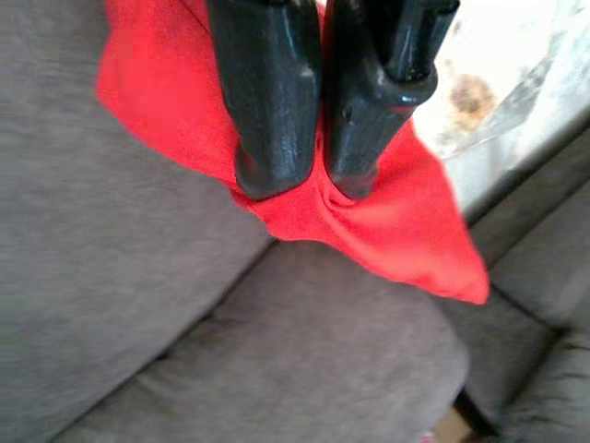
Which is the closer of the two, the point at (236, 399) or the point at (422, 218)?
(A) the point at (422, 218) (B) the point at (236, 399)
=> A
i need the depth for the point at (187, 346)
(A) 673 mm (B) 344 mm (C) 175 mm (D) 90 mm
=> B
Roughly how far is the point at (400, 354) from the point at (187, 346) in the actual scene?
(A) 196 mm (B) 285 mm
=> A
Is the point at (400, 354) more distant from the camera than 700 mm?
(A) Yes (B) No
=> B
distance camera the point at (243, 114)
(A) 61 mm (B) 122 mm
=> A
